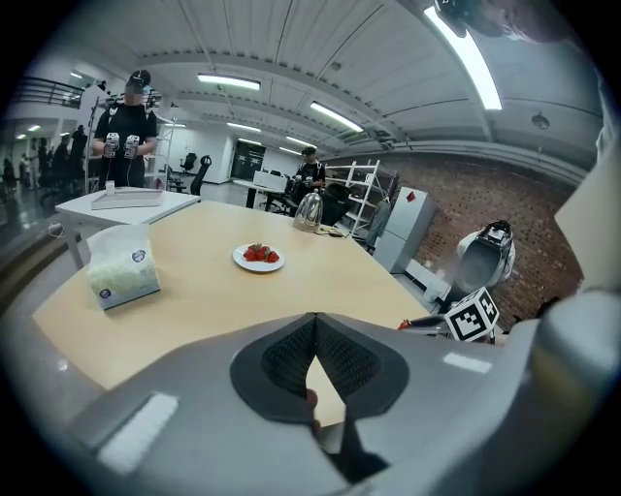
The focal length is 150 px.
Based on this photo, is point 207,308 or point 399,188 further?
point 399,188

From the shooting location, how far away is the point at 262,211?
91.9 centimetres

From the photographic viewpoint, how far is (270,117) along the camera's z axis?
3454 millimetres

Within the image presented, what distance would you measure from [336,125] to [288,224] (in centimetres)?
409.6

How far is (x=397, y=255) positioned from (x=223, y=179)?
6142 mm

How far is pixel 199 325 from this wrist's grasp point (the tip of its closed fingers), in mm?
228

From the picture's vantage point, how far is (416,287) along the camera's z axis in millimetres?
2262

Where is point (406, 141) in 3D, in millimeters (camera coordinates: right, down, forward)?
(1913, -2083, 2337)

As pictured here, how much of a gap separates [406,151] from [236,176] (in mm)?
5374

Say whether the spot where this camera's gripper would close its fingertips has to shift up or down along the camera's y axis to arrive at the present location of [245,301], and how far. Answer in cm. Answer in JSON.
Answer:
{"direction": "down", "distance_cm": 6.7}

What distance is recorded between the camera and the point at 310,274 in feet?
1.428

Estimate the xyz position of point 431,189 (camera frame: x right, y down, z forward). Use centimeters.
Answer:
(225.4, -102.5, 223.9)

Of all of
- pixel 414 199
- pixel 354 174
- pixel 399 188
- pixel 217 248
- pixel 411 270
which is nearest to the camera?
pixel 217 248

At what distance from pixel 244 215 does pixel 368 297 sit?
0.720 m

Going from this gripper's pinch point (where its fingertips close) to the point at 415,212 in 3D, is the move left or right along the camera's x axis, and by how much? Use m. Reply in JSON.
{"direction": "right", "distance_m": 1.633}

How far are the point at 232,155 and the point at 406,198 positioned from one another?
5869 mm

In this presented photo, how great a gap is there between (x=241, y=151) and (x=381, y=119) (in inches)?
181.68

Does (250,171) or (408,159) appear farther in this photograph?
(250,171)

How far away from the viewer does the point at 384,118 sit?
7.072 feet

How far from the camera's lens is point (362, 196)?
3632mm

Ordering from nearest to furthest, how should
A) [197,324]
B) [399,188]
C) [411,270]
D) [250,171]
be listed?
[197,324], [411,270], [399,188], [250,171]

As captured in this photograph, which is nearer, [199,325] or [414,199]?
[199,325]

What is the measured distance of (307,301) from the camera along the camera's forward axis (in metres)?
0.328

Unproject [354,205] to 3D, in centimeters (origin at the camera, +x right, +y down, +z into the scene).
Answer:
(118.7, -106.0, 398.5)

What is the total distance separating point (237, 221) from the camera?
648 mm

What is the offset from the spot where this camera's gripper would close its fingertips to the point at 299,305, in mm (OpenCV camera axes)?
(-38, 86, 198)

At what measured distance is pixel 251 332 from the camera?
7.5cm
